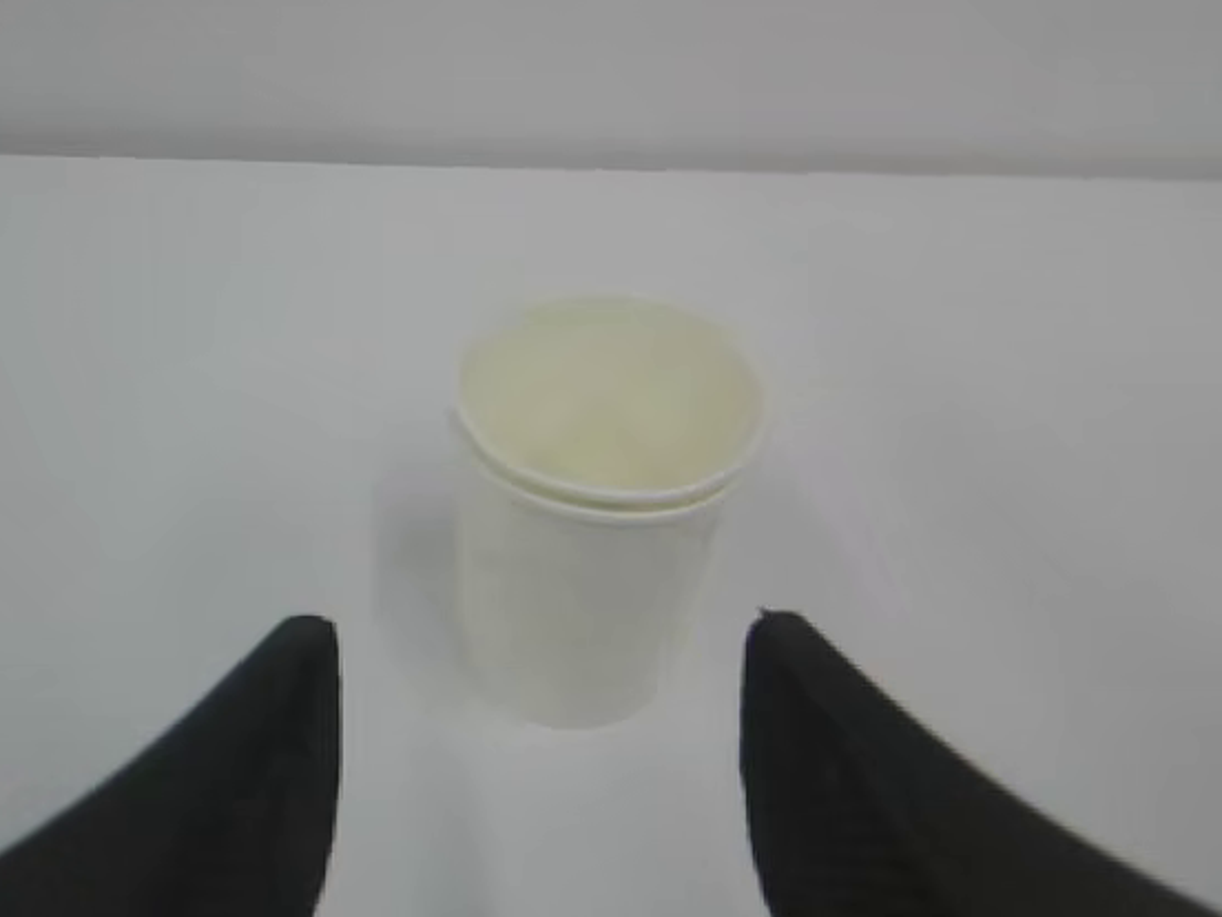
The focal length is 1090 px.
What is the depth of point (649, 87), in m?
0.492
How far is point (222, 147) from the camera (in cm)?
48.8
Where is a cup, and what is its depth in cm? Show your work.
Position in the image: (605, 410)
Endpoints: (608, 297), (608, 720)
Apparent size = 720 - 297 = 423 px
Actual size ~ 10.0 cm
Distance from the camera = focal length * actual size / apparent size = 1090 * 10.0 / 423 = 25.8 cm
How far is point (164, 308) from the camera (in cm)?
37.9
